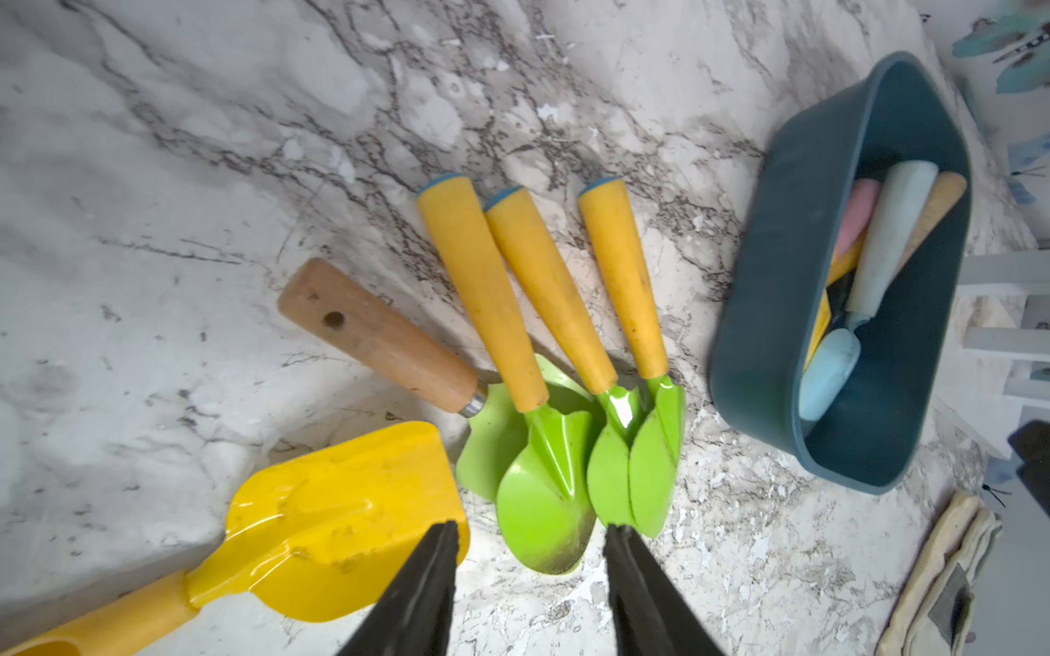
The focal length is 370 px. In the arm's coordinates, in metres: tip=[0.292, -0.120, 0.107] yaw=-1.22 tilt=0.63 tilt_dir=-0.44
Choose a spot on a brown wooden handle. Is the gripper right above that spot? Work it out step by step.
Brown wooden handle: at (375, 335)
Where the gripper would land: (453, 451)
Offset right in the image ≈ -0.030 m
Offset up in the image ≈ 0.048 m
Image right, in the arm's axes = (cos(yaw), sin(yaw)) = (cos(-1.22), sin(-1.22)) = (0.344, -0.939)
Image up, in the arm's axes = (-sin(yaw), cos(yaw)) = (0.939, 0.344)
Move = offset right · image right + offset up · image up = -0.030 · (0.344, -0.939) + 0.048 · (0.939, 0.344) = (0.035, 0.045) m
Target = tip + move = (0.292, -0.120) + (0.035, 0.045) = (0.327, -0.075) m
Distance to move = √(0.035² + 0.045²) = 0.057 m
Lined up (within 0.02 m)? 0.057 ≥ 0.02, so no
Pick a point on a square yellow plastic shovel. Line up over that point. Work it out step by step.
Square yellow plastic shovel: at (342, 512)
Where the gripper would land: (453, 451)
Offset right in the image ≈ -0.044 m
Offset up in the image ≈ -0.021 m
Image right, in the arm's axes = (cos(yaw), sin(yaw)) = (cos(-1.22), sin(-1.22)) = (0.344, -0.939)
Image up, in the arm's axes = (-sin(yaw), cos(yaw)) = (0.939, 0.344)
Move = offset right · image right + offset up · image up = -0.044 · (0.344, -0.939) + (-0.021) · (0.939, 0.344) = (-0.035, 0.034) m
Target = tip + move = (0.292, -0.120) + (-0.035, 0.034) = (0.257, -0.086) m
Distance to move = √((-0.035)² + 0.034²) = 0.049 m
Lined up already (within 0.02 m)? 0.049 ≥ 0.02, so no
